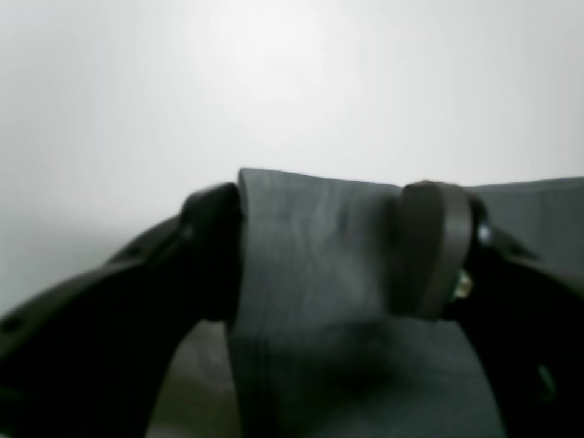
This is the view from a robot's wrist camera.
Input: how far away is the surface at (33, 250) from the camera in this shot
(A) 184 mm
(B) 270 mm
(C) 126 mm
(D) 395 mm
Output: (C) 126 mm
Input: Distance between the surface at (76, 250) and the surface at (53, 240) please
Output: 8 mm
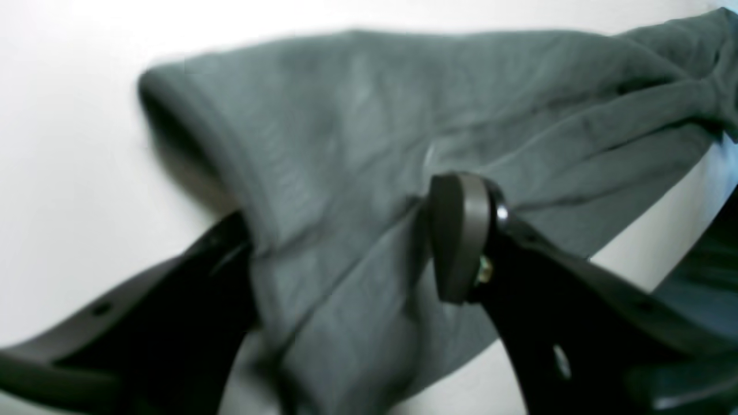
Input: how far away is the surface at (497, 18) from the camera in this shot
(A) 74 mm
(B) 255 mm
(C) 112 mm
(D) 169 mm
Output: (D) 169 mm
Input: Distance between the surface at (579, 22) and the surface at (497, 18) please
(A) 86 mm
(B) 135 mm
Output: (A) 86 mm
